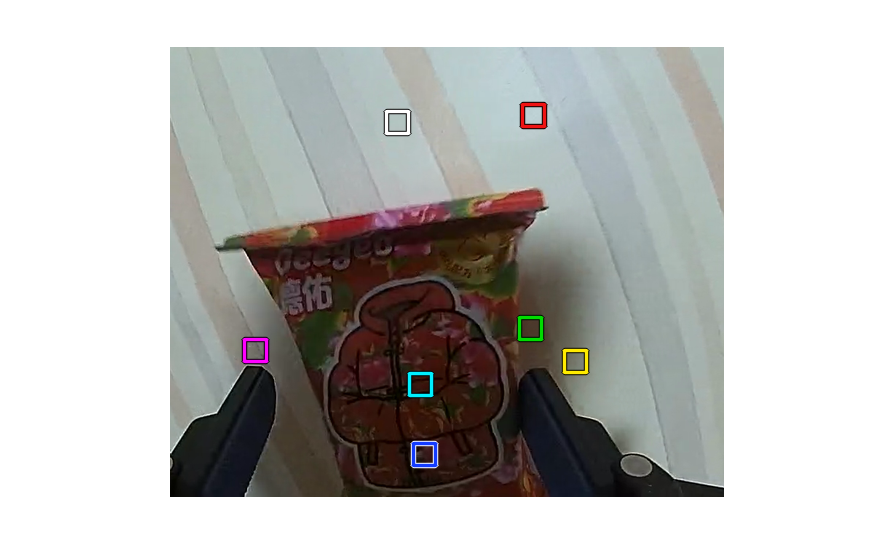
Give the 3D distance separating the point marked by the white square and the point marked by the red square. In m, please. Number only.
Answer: 0.041
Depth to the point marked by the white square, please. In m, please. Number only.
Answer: 0.128
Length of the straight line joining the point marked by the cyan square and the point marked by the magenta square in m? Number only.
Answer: 0.069
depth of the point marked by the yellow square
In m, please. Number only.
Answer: 0.134
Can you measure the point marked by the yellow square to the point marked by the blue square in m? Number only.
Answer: 0.055
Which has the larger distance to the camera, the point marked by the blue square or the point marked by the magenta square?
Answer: point marked by the magenta square
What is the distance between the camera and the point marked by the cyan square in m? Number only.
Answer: 0.106
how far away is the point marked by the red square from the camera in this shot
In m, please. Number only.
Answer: 0.125
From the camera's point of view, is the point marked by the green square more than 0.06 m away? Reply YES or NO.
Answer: YES
